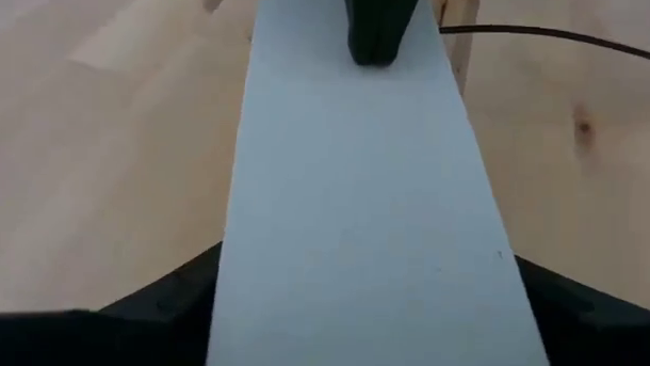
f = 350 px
Operator: Estimate depth: point column 223, row 289. Measure in mm.
Robot: Relative to the camera, point column 223, row 289 sits at a depth of 61 mm.
Operator: Of point column 588, row 307 and point column 83, row 344, which has the smaller depth?
Robot: Checking point column 588, row 307 against point column 83, row 344, the one with less depth is point column 83, row 344.
Operator: Give me the depth of point column 458, row 143. Measure in mm.
Robot: Measured from the camera, point column 458, row 143 is 81 mm away.
Operator: Distance of point column 431, row 329 from the lens, in mm?
Robot: The depth at point column 431, row 329 is 60 mm.
